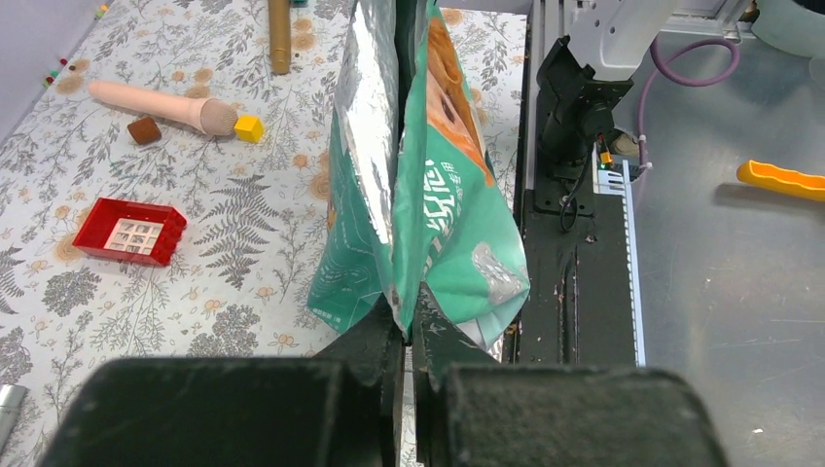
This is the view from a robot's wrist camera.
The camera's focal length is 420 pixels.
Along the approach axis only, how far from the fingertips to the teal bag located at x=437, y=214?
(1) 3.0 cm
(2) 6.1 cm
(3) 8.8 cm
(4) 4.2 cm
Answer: (1) 3.0 cm
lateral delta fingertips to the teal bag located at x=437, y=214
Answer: 1.1 cm to the right
